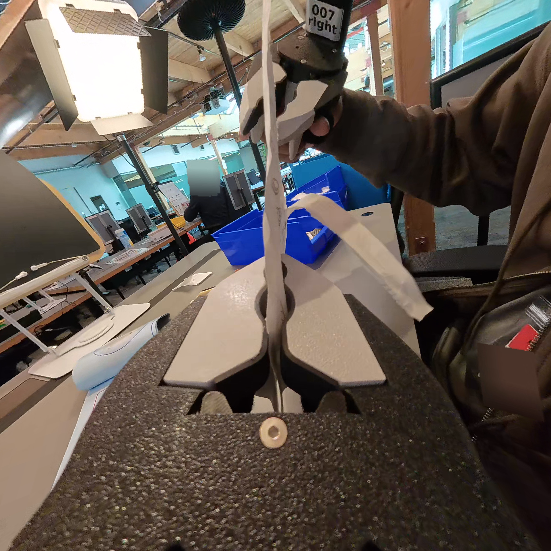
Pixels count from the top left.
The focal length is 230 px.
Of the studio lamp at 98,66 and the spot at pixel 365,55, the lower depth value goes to the studio lamp at 98,66.
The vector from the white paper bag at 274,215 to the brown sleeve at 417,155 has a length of 0.35 m.
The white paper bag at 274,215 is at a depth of 0.10 m.
